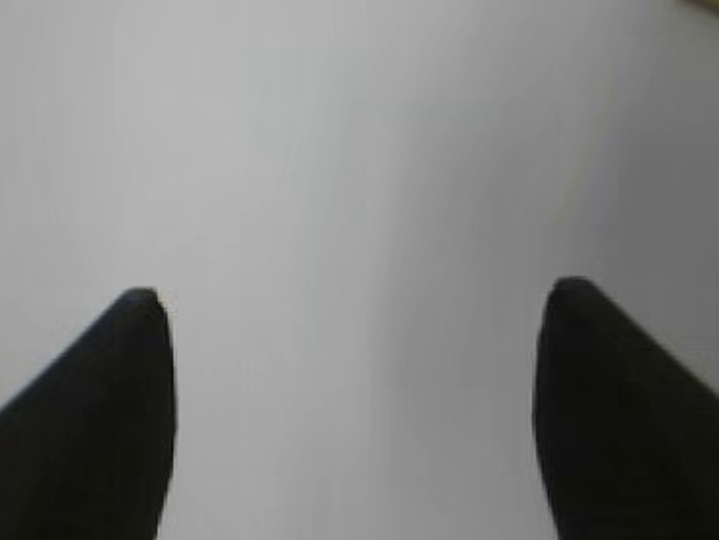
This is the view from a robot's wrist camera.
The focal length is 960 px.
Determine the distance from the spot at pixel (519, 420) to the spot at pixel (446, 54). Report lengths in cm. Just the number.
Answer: 8.9
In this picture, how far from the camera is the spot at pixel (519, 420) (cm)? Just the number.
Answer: 23.8
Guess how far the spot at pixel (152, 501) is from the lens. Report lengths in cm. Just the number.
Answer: 11.2
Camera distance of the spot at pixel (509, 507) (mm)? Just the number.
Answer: 243
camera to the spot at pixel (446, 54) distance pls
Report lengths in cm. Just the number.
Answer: 21.7
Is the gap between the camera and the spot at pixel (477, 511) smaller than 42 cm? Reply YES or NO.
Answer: YES
